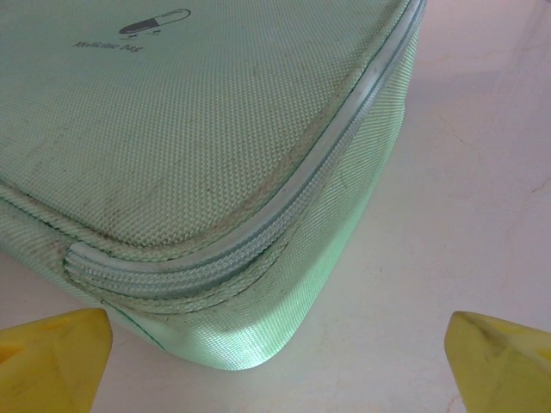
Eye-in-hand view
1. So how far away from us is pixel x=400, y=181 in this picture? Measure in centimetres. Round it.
Maybe 20 centimetres.
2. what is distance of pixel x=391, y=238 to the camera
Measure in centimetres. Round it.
I'd estimate 18 centimetres.
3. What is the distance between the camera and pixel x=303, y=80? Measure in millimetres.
I'd estimate 121 millimetres.
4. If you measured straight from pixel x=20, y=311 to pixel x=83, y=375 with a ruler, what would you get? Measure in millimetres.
Roughly 131 millimetres.
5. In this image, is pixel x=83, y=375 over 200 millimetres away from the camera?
No
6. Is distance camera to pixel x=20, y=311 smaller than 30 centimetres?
Yes
